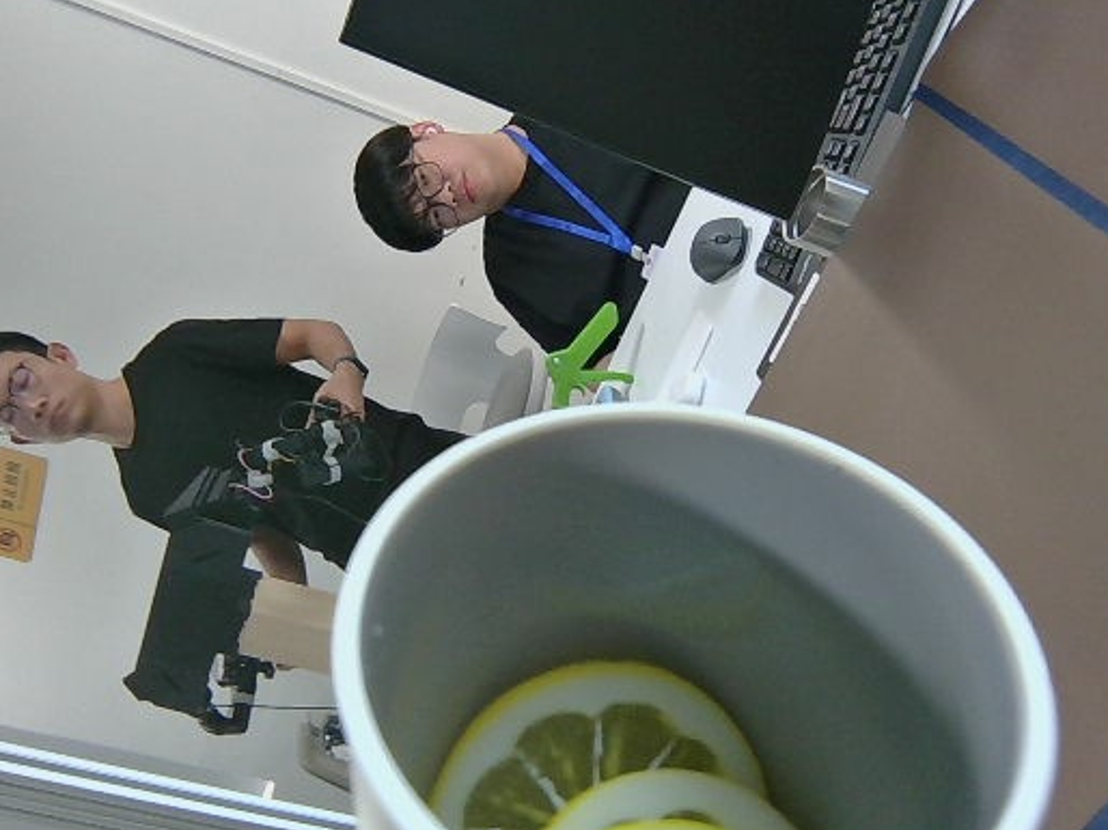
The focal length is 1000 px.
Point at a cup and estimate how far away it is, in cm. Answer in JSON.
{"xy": [736, 552], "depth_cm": 17.7}
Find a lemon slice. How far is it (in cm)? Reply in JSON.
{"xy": [649, 794], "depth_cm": 15.9}
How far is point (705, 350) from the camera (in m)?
1.131
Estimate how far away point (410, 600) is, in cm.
15.7
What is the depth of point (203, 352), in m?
1.909
